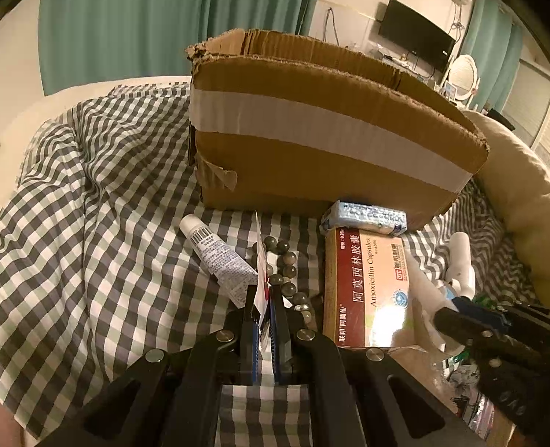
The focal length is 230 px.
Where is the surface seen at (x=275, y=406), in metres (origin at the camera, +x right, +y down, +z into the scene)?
(0.002, 0.122, 0.115)

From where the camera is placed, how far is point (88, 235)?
14.0 cm

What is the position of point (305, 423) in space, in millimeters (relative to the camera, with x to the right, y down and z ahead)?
(24, 138, 109)

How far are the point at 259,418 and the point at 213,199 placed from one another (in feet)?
0.586

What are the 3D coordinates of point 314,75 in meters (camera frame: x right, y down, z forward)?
(0.022, -0.082, 0.104)

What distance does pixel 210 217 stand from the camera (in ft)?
0.669

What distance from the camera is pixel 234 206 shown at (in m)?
0.204

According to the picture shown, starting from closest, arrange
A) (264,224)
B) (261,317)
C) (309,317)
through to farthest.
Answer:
(261,317), (309,317), (264,224)

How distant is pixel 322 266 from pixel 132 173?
20.4 centimetres

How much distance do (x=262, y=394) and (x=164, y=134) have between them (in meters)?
0.310

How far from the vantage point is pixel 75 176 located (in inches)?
6.78

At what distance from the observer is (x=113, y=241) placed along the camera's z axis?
0.147m

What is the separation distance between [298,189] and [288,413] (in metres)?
0.169

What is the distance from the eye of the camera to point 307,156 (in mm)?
151

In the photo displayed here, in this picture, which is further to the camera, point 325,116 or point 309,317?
point 309,317

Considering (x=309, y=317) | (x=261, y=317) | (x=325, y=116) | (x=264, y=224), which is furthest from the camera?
(x=264, y=224)

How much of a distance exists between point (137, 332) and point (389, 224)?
0.716 ft

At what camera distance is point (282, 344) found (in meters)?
0.075

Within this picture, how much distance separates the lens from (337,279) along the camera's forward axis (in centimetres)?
16.3

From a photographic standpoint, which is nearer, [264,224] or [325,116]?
[325,116]

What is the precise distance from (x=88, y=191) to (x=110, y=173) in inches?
1.39

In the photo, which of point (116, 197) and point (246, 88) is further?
point (116, 197)

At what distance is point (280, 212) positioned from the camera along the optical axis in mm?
212
